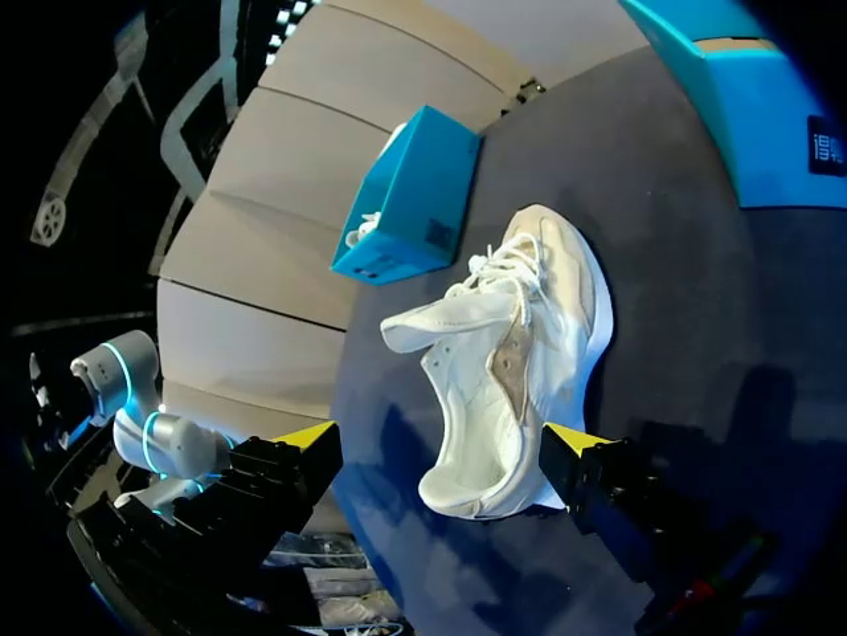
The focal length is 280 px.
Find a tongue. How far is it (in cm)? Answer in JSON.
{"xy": [413, 330], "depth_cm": 16.4}
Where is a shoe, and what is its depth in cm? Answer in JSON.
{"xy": [519, 334], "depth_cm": 17.0}
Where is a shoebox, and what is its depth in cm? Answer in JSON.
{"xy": [416, 184], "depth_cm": 40.4}
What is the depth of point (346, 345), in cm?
89.6
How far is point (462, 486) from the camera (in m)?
0.18
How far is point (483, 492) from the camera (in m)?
0.16
